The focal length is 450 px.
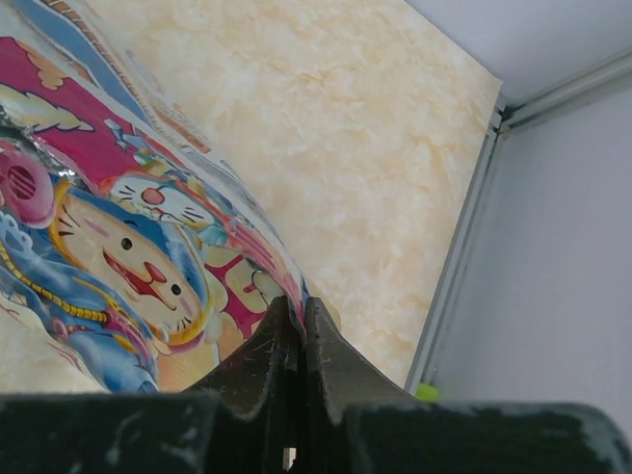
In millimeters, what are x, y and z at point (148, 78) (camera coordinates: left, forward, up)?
(152, 405, 143)

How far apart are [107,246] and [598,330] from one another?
419mm

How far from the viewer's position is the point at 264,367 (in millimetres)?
87

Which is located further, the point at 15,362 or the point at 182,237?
the point at 15,362

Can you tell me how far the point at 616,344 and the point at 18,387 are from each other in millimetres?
491

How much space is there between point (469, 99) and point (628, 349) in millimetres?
347

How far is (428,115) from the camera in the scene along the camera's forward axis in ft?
1.791

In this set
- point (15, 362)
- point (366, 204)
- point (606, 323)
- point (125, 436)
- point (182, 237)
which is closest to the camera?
point (125, 436)

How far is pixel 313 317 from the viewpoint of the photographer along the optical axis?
121mm

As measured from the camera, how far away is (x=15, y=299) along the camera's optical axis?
0.238 meters

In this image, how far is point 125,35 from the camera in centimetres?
40.2

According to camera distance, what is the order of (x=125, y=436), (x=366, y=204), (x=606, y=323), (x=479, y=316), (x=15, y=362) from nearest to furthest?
(x=125, y=436) < (x=15, y=362) < (x=606, y=323) < (x=366, y=204) < (x=479, y=316)

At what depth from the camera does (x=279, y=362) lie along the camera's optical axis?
92 mm

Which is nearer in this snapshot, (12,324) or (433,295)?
(12,324)

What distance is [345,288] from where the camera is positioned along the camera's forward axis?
0.465 m

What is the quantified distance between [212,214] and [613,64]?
553 millimetres

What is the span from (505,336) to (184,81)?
1.391 ft

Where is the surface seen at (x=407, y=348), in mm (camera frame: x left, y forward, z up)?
(-100, 487, -122)

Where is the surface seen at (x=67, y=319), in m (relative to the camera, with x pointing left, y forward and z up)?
(0.128, 0.228, -0.042)

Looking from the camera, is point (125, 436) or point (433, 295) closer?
point (125, 436)

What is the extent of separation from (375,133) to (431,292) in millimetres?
191

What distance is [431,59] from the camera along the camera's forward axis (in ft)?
1.840

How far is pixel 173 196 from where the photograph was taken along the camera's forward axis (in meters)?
0.158
